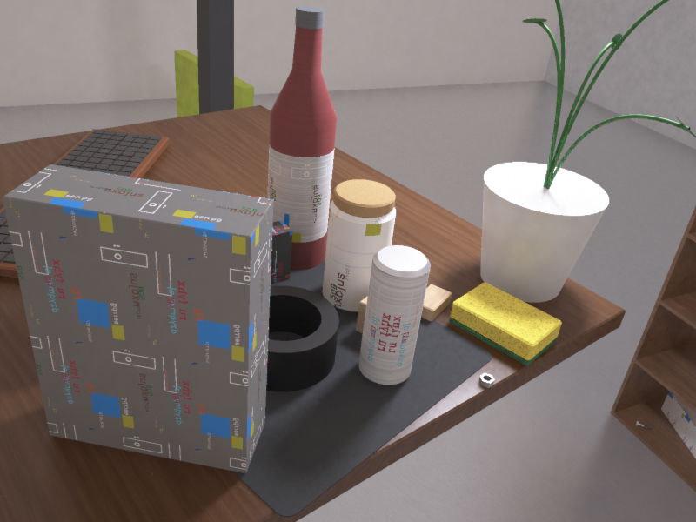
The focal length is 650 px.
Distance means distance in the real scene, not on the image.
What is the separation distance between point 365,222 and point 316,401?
0.190 metres

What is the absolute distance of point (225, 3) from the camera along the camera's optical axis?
7.012 feet

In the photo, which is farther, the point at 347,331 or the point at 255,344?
the point at 347,331

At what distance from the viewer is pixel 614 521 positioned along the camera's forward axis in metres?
1.598

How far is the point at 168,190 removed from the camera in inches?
18.32

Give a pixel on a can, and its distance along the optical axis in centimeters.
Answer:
(393, 314), 59.5 centimeters

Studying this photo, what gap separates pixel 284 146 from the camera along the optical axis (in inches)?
28.72

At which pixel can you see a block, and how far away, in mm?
(435, 302), 748 mm

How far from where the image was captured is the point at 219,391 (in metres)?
0.494

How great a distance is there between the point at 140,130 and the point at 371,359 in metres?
0.732

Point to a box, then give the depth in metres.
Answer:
[146, 311], 0.466 metres

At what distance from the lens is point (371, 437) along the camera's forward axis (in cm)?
58.5

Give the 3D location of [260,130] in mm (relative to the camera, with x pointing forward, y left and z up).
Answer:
(1212, 162, 243)

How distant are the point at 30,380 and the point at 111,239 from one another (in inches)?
9.81

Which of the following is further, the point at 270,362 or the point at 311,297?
the point at 311,297

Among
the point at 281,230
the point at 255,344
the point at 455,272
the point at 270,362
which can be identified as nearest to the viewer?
the point at 255,344

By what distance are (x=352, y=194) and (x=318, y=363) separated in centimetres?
18.4

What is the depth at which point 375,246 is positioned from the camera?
2.287ft

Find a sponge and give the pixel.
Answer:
[505,323]

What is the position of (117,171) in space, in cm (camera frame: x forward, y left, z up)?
(96.6, 34.0, 13.2)

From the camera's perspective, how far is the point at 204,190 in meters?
0.471
